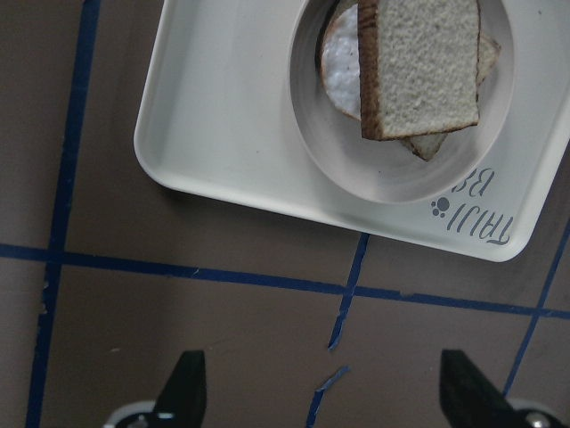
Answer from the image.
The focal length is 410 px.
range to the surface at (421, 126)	29.6 cm
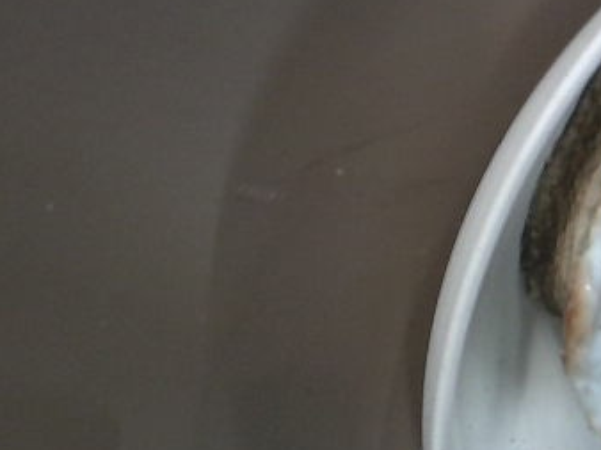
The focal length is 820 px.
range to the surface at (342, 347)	16.5 cm
